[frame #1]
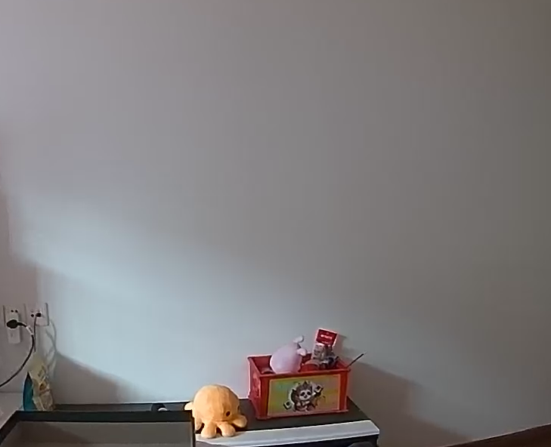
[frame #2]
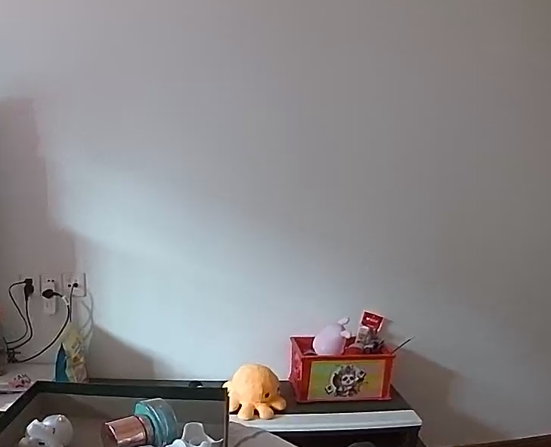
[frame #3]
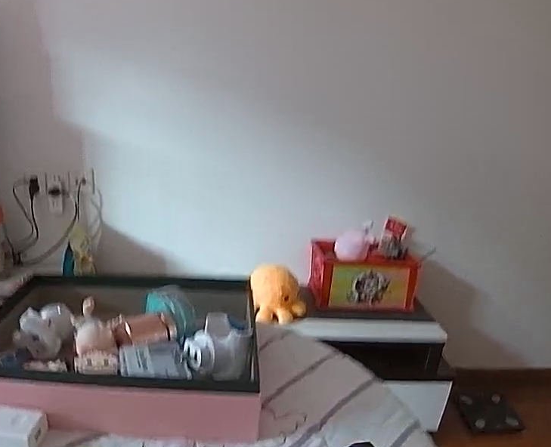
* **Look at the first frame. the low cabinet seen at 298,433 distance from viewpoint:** 4 feet.
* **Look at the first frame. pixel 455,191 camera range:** 6 feet.
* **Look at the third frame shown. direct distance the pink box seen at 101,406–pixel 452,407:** 5 feet.
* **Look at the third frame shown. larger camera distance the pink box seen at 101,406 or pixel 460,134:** Pixel 460,134.
